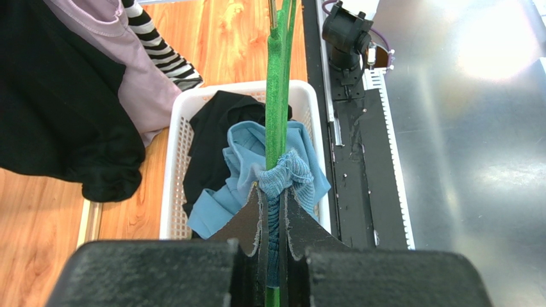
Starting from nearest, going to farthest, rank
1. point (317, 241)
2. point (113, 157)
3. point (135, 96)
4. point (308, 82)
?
point (317, 241) → point (135, 96) → point (113, 157) → point (308, 82)

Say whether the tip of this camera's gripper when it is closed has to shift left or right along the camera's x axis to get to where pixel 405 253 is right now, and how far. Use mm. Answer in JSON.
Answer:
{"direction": "right", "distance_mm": 17}

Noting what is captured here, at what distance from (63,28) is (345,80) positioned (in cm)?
49.4

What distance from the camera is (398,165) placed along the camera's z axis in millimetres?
544

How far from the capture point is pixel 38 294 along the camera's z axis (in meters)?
0.521

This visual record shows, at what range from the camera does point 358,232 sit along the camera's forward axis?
1.676 feet

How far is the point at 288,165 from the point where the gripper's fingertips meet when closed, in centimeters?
3.4

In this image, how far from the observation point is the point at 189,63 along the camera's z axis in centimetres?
65.6

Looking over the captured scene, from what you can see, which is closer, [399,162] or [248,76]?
[399,162]

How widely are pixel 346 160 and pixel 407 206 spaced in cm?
14.3

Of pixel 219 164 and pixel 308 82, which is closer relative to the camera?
pixel 219 164

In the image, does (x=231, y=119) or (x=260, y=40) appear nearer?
(x=231, y=119)

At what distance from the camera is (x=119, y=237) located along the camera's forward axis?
0.545 metres

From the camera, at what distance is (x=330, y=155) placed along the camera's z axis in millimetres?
568

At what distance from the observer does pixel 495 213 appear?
0.500m

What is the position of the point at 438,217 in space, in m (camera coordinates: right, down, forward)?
(0.297, 0.113, 0.506)

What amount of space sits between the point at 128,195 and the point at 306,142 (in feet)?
1.265

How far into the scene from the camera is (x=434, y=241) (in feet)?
1.617

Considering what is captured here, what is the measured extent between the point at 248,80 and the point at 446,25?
484 mm

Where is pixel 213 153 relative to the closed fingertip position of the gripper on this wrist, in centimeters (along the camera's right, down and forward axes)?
(-10.3, -2.2, 29.8)

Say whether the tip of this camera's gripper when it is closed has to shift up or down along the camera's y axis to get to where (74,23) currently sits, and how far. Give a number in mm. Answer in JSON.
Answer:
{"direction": "up", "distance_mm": 178}

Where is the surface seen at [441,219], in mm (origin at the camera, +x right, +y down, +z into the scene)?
(301, 117, 504)

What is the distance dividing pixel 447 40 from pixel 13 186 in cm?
103.1

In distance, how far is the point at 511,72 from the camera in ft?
1.941

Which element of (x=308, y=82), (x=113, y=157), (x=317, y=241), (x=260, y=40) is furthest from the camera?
(x=260, y=40)

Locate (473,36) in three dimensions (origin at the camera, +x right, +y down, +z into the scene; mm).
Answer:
(451, -276, 630)

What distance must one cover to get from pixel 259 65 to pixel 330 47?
176 mm
